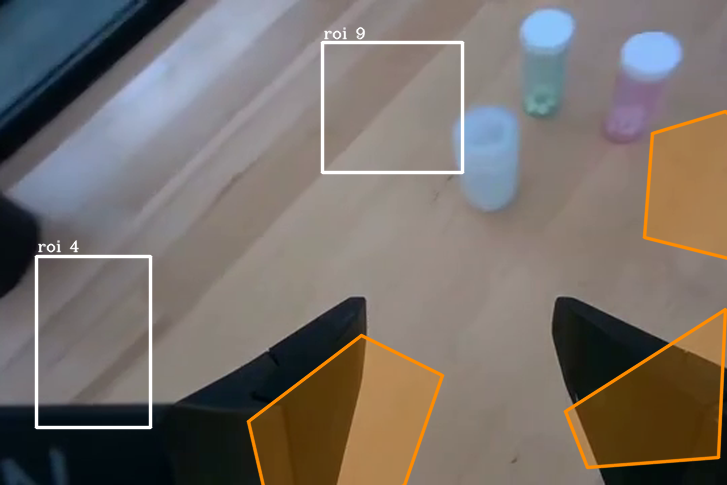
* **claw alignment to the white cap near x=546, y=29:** 57 millimetres to the right, 85 millimetres up
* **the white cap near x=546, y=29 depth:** 227 millimetres
